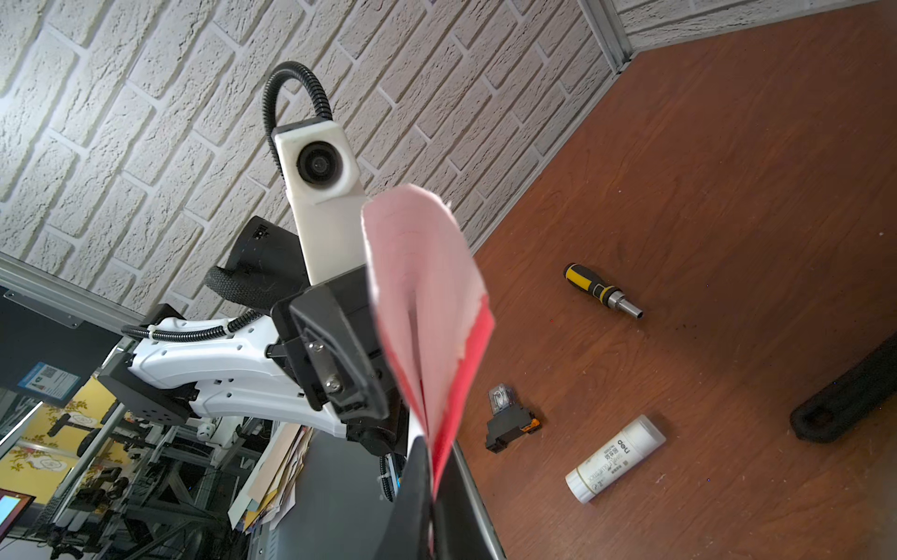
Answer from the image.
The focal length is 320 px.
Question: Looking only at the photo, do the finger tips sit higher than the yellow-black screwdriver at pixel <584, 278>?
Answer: No.

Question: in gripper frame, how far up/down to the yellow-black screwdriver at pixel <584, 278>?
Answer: In the gripper's frame, the vertical correction needed to align with the yellow-black screwdriver at pixel <584, 278> is 10.6cm down.

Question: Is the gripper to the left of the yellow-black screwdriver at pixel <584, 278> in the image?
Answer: Yes

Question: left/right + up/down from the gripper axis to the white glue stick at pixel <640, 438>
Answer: In the gripper's own frame, pointing the fingers straight at the white glue stick at pixel <640, 438> calls for a shift of 19.6cm right and 16.9cm down.

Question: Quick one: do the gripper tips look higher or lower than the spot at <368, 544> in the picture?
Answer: In the picture, the gripper tips appear higher than the spot at <368, 544>.

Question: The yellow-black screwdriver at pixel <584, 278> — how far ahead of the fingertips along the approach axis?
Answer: 30.4cm from the fingertips.

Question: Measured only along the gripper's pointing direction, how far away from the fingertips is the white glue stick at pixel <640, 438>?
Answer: The white glue stick at pixel <640, 438> is 13.0cm ahead.

